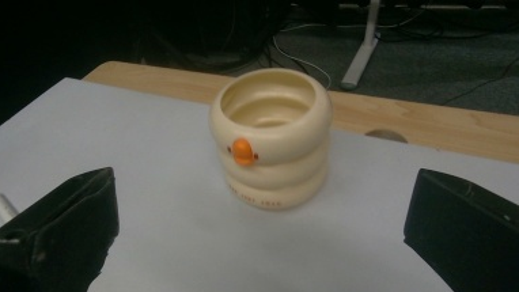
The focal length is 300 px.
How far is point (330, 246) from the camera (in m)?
0.251
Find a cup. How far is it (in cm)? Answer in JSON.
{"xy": [272, 137], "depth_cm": 21.5}
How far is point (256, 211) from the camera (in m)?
0.288
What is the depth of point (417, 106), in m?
0.371
